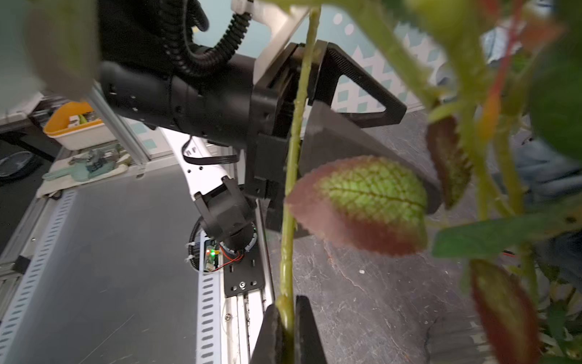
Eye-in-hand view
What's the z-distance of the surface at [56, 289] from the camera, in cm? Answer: 45.9 cm.
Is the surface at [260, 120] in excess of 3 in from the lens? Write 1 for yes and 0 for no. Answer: 1
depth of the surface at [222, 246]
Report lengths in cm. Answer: 45.9 cm.
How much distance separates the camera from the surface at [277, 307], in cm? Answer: 8.5 cm.
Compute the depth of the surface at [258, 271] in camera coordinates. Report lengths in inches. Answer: 17.0 in.
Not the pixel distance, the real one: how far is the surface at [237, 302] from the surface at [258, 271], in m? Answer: 0.058 m.
